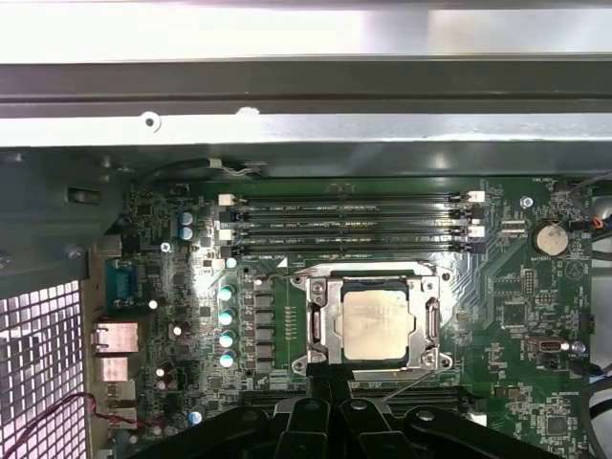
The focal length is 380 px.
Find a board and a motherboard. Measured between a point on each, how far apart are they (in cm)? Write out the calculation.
Board: at (517, 294), depth ~ 24.8 cm
Motherboard: at (447, 282), depth ~ 24.6 cm
Gap across the image ~ 4.8 cm
Depth gap = 24.8 - 24.6 = 0.2 cm
Distance = sqrt(gap across the image**2 + depth gap**2) = sqrt(4.8**2 + 0.2**2) = 4.8 cm
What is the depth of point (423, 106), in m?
0.091
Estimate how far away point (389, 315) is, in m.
0.238
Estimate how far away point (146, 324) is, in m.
0.232
